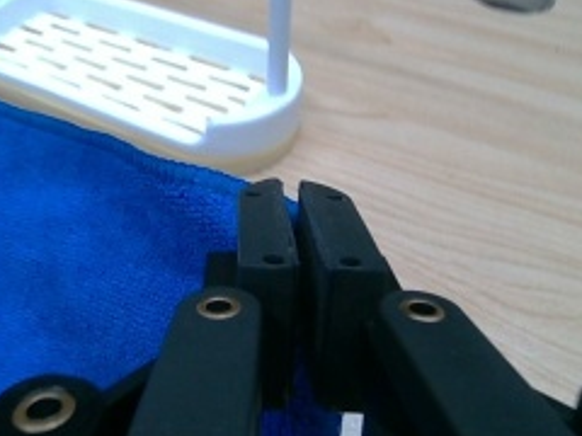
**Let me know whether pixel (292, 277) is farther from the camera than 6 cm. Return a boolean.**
True

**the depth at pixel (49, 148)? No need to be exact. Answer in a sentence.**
The camera is 18 cm from pixel (49, 148).

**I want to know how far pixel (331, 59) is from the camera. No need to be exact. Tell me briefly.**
Depth: 26 cm.

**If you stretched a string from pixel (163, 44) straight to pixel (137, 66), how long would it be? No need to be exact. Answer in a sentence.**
I'd say 2 cm.

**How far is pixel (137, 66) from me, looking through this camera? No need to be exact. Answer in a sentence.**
Pixel (137, 66) sits about 23 cm away.

